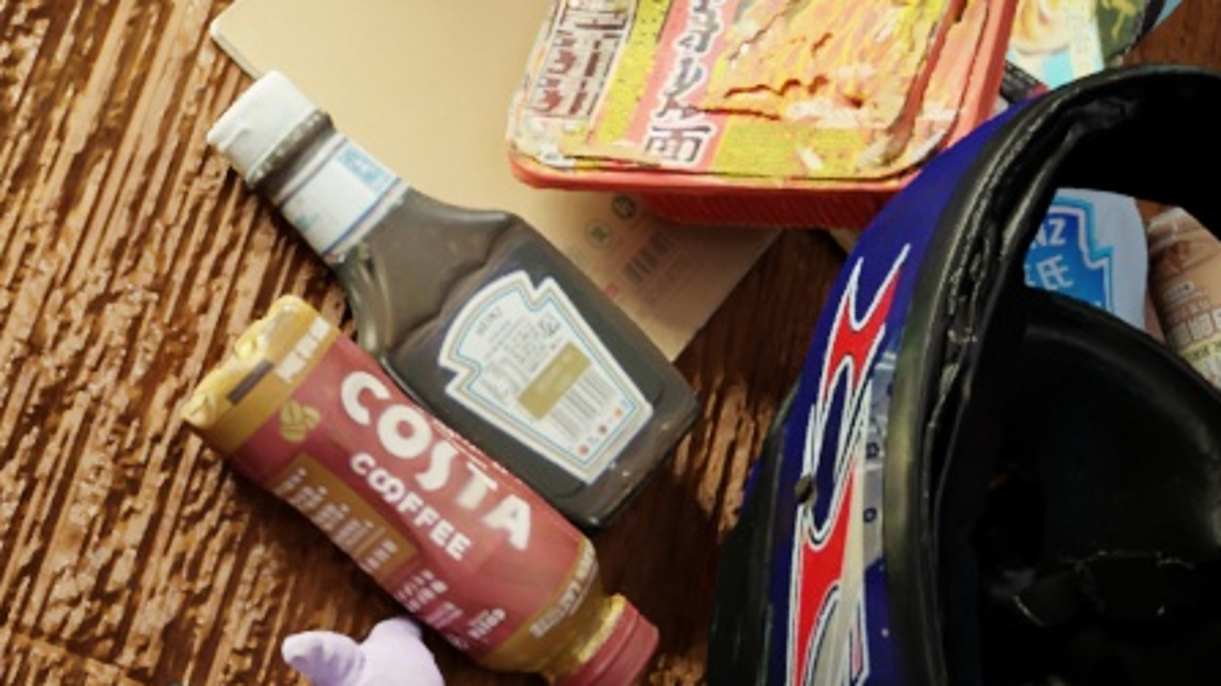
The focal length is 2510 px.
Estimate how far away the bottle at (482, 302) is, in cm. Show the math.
Edge pixels: (226, 111), (657, 471)
Actual size: about 19.9 cm
Size in the image = sqrt((657 - 226)^2 + (471 - 111)^2) = 562 px
Depth = focal length * actual size / size in the image = 2510 * 19.9 / 562 = 88.9 cm
